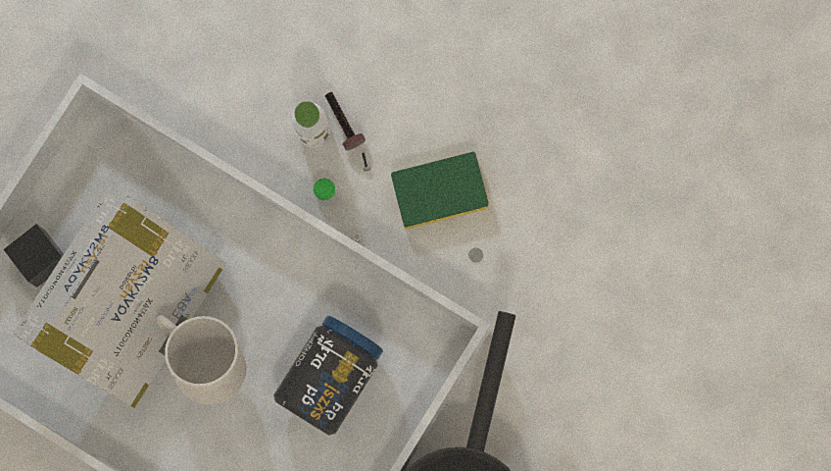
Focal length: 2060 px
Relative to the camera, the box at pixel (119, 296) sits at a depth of 2.47 meters.
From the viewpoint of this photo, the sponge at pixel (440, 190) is 2.58 meters away.
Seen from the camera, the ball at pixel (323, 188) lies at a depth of 2.58 meters.
